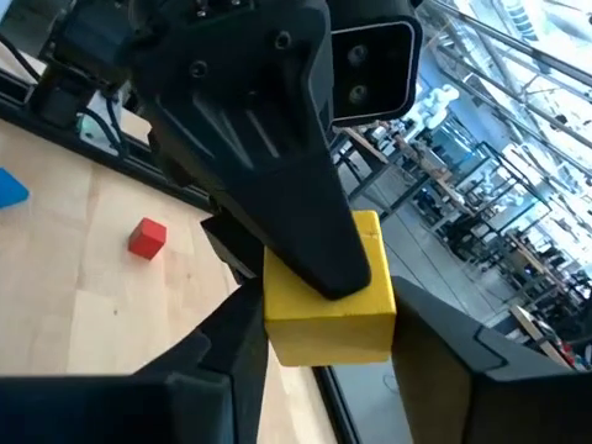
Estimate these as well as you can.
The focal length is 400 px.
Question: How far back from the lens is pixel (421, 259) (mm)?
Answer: 4680

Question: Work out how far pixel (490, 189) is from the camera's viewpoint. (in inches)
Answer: 197.7

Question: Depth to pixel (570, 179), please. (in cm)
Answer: 483.9

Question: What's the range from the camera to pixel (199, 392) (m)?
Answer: 0.048

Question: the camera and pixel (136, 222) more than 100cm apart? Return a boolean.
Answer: false

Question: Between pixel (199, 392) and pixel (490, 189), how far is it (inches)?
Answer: 218.5

